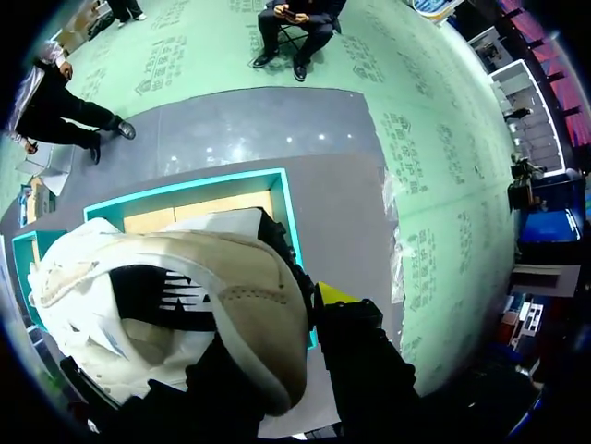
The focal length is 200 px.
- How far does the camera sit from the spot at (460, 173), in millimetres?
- ~1827 mm
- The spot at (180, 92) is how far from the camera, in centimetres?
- ~104.0 cm
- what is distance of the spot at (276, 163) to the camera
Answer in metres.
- ~0.419 m
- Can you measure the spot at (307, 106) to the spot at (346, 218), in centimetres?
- ~114.9 cm
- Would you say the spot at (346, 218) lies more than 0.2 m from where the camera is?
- yes
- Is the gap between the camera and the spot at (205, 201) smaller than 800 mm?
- yes
